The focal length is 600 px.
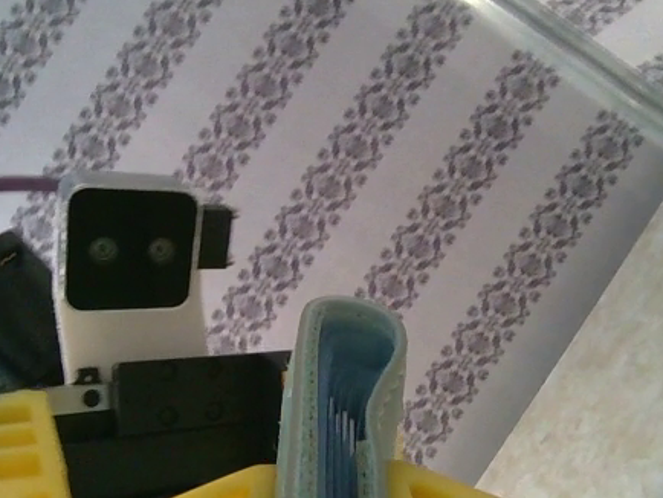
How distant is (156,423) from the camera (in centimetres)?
19.5

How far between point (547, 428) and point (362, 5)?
54.2 cm

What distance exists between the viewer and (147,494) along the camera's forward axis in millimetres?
191

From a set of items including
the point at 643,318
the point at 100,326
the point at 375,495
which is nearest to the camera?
the point at 375,495

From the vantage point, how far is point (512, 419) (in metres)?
0.767

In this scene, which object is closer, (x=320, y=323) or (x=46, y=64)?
(x=320, y=323)

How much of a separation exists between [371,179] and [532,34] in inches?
10.39

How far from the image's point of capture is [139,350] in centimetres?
20.6

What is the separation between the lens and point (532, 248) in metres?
0.770

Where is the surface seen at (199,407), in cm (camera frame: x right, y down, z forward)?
(-4.5, 5.4, 20.2)

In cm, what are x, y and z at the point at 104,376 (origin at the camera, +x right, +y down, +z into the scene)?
(-7.7, 4.4, 20.1)

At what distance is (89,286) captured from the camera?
192 millimetres

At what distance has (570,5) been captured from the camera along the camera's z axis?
704 mm

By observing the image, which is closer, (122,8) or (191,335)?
(191,335)

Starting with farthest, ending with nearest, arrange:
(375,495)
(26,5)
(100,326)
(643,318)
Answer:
(26,5)
(643,318)
(100,326)
(375,495)

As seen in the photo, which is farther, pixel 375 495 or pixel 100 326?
pixel 100 326

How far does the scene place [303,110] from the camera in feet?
2.466

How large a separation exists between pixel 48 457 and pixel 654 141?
82.0cm

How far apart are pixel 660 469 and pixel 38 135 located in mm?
738

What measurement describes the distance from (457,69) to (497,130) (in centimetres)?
9.1

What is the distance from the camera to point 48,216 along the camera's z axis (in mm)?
731

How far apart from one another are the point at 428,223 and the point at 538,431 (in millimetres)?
276

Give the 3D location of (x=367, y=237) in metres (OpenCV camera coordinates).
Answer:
(0.045, -0.014, 0.758)
